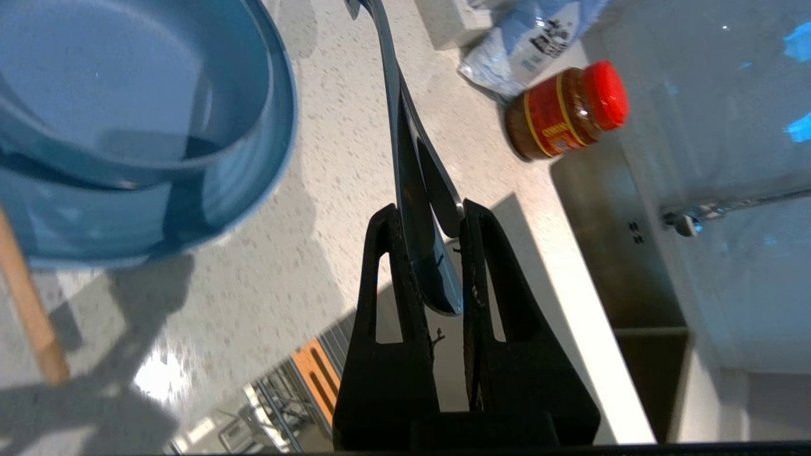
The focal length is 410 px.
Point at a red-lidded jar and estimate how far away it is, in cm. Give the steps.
Position in the image: (566, 107)
Edge pixels: (551, 77), (582, 148)
Apparent size = sqrt((582 - 551)^2 + (148 - 77)^2) = 77 px
True size ≈ 7.9 cm
Depth = focal length * true size / apparent size = 410 * 7.9 / 77 = 42.1 cm
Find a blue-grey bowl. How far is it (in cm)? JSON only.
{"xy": [126, 95], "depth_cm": 20.0}
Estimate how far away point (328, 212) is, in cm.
25.7
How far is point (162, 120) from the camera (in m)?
0.208
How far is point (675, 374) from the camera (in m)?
0.739
